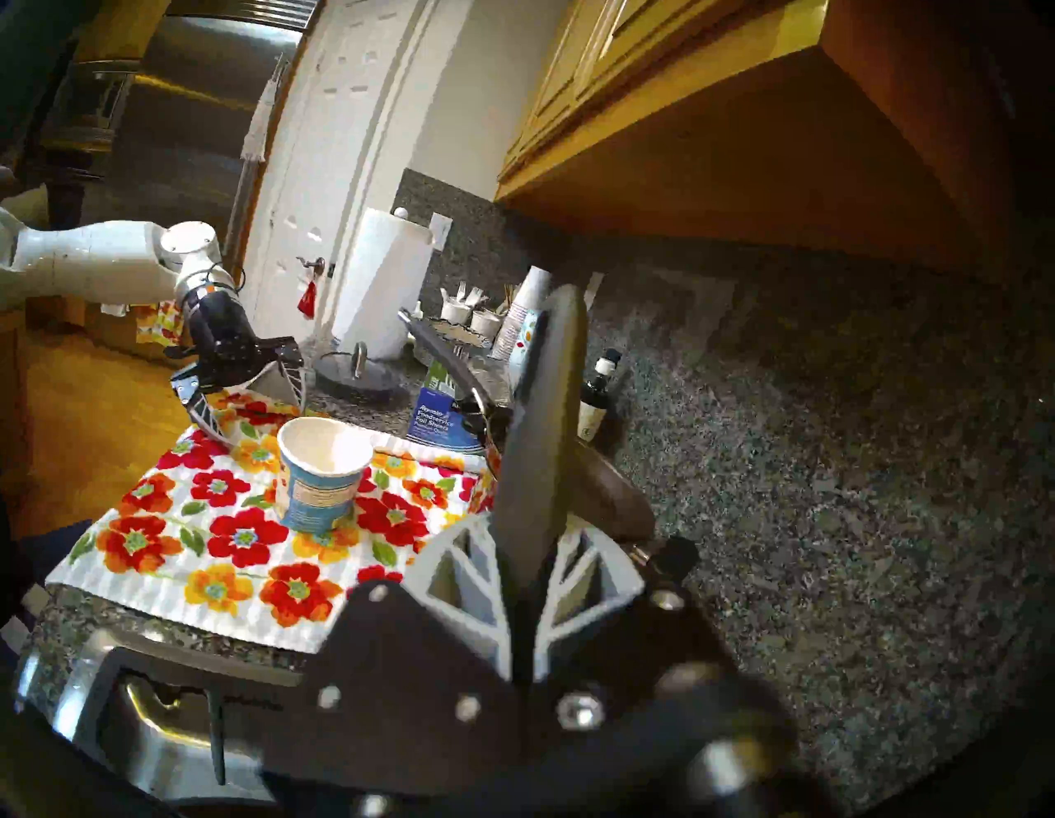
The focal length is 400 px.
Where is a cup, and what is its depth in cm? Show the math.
Location: (324, 452)
Edges: (322, 533), (326, 418)
Span in pixels = sqrt((326 - 322)**2 + (533 - 418)**2) = 115 px
Actual span ~ 11.4 cm
Depth = focal length * actual span / span in pixels = 400 * 11.4 / 115 = 39.7 cm
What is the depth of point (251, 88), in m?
1.61
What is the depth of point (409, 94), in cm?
124.5
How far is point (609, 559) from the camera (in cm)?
8.1
